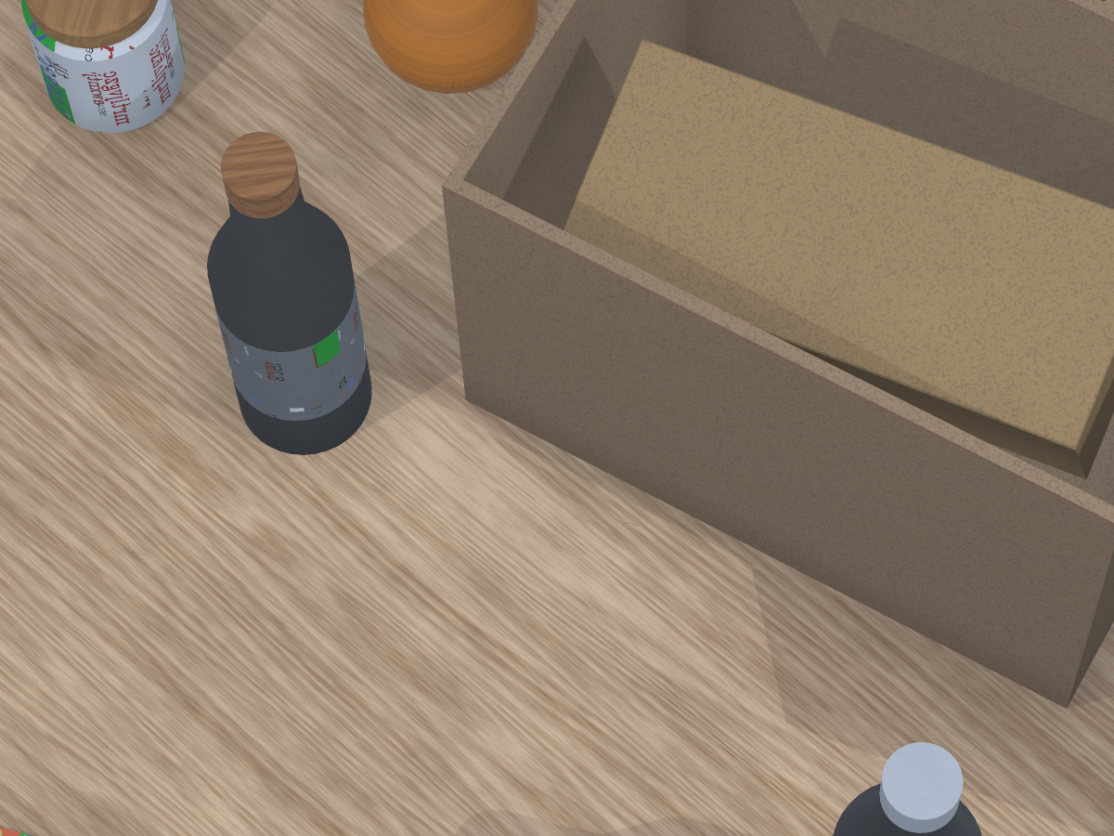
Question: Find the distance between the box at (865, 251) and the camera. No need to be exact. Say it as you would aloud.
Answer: Five feet.

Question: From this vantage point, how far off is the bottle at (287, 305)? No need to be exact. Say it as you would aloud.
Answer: Five feet.

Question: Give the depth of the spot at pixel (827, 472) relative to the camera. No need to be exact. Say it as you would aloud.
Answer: Five feet.

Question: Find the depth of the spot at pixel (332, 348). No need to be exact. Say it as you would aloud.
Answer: Six feet.

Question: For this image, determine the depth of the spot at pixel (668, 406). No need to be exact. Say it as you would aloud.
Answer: Six feet.

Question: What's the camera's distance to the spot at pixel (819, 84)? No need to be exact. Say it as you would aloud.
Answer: Six feet.

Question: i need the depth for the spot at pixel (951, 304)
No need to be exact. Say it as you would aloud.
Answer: Five feet.

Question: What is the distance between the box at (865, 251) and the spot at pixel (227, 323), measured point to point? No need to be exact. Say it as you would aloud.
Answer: One foot.

